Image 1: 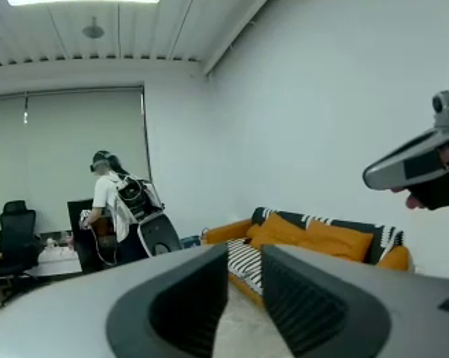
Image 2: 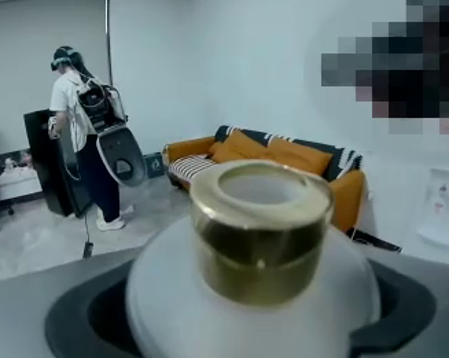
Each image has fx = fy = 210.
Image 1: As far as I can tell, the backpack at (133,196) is 5.5 ft from the camera.
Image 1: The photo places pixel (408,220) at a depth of 3.3 ft.
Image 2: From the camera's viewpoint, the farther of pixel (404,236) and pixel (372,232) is pixel (372,232).
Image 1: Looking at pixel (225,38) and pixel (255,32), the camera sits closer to pixel (255,32).
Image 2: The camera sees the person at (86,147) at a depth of 4.6 ft.
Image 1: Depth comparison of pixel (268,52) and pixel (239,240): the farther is pixel (239,240).
